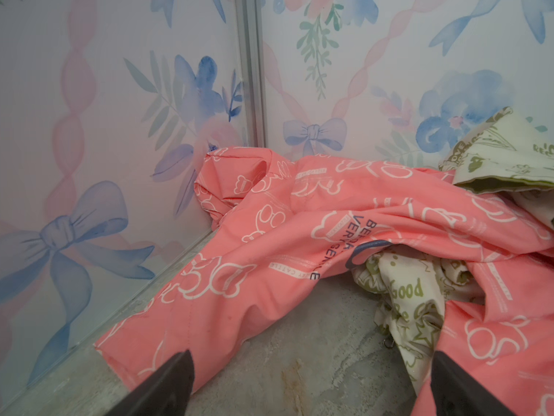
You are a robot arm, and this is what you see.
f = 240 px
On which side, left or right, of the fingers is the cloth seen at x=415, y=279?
Right
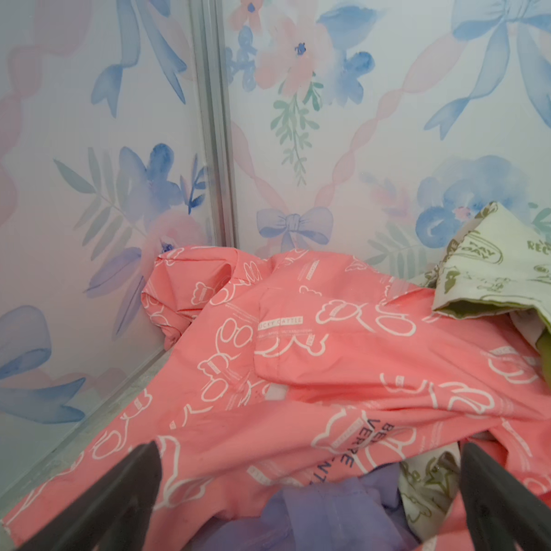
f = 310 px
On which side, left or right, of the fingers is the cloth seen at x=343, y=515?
Right
